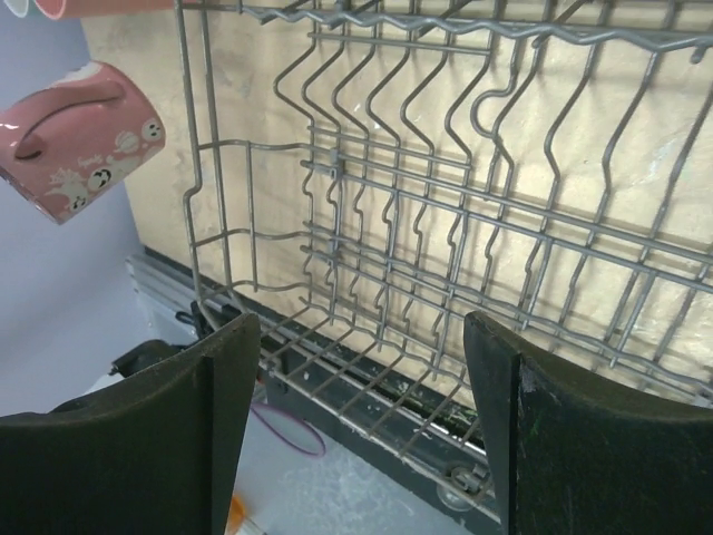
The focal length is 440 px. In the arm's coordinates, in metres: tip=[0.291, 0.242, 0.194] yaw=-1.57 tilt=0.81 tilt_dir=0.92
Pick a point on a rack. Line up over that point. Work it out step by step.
Rack: at (443, 161)
Spot straight below the gripper: (543, 204)
Error right in the image ≈ -0.072 m
Error up in the image ≈ 0.019 m
Image right, in the arm's axes = (cos(yaw), sin(yaw)) = (cos(-1.57), sin(-1.57)) = (0.001, -1.000)
Image up, in the arm's axes = (-sin(yaw), cos(yaw)) = (1.000, 0.001)
Move = error right * image right + error up * image up = -0.072 * (0.001, -1.000) + 0.019 * (1.000, 0.001) = (0.019, 0.072) m
Target = tip + move = (0.291, 0.242) + (0.019, 0.072) = (0.310, 0.314) m
Length of the move = sqrt(0.019^2 + 0.072^2) = 0.074 m
Lined up before the move (within 0.02 m)? 0.074 >= 0.02, so no
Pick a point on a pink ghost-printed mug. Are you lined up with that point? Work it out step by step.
Pink ghost-printed mug: at (75, 136)
Spot straight below the gripper: (543, 204)
Error right in the image ≈ -0.298 m
Error up in the image ≈ 0.035 m
Image right, in the arm's axes = (cos(yaw), sin(yaw)) = (cos(-1.57), sin(-1.57)) = (0.001, -1.000)
Image up, in the arm's axes = (-sin(yaw), cos(yaw)) = (1.000, 0.001)
Move = error right * image right + error up * image up = -0.298 * (0.001, -1.000) + 0.035 * (1.000, 0.001) = (0.035, 0.298) m
Target = tip + move = (0.291, 0.242) + (0.035, 0.298) = (0.326, 0.540) m
Length of the move = sqrt(0.035^2 + 0.298^2) = 0.300 m
Lined up (within 0.02 m)? 0.300 >= 0.02, so no
